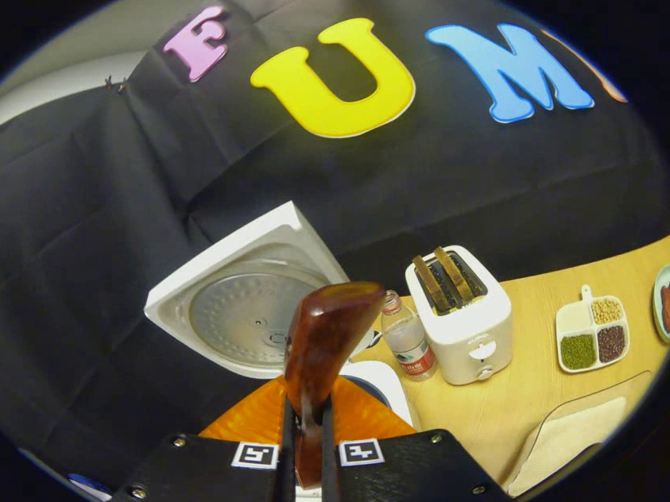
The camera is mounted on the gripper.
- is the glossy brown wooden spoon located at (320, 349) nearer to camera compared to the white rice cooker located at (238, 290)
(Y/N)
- Y
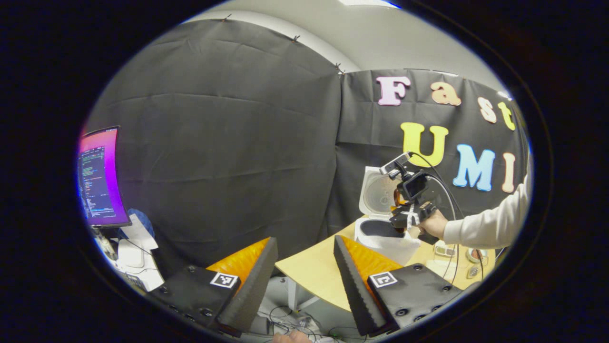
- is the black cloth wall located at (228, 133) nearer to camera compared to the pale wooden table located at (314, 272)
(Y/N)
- N
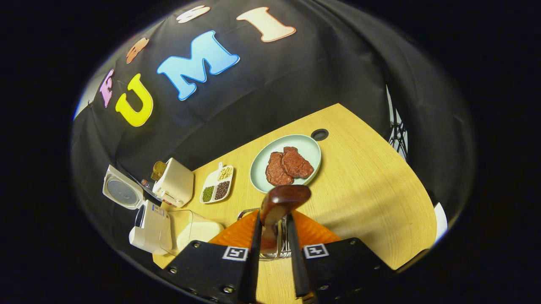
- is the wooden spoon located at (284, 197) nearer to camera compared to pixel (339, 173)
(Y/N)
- Y
